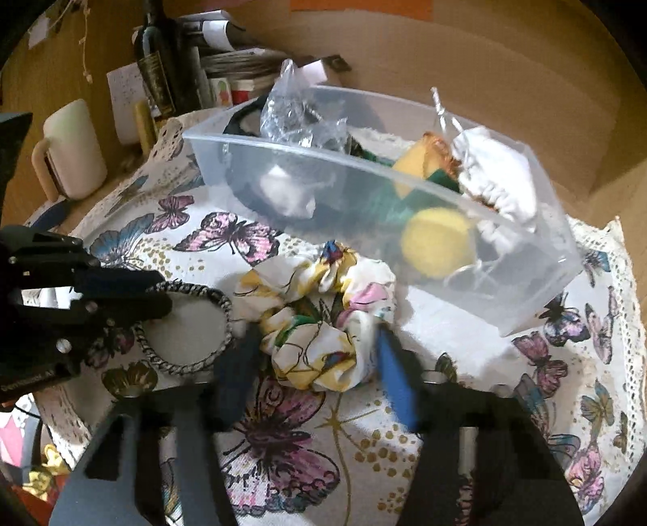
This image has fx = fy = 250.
(1) Between pixel (315,119) and pixel (208,159), what's the distance? [inches] A rough figure will do.
Solution: 3 inches
(2) From this vantage point, how far off is the butterfly tablecloth @ (465,324)? [inches] A rough figure will do.
Solution: 5 inches
(3) What's the depth to pixel (444,314)? [inches] A rough figure will do.
Solution: 5 inches
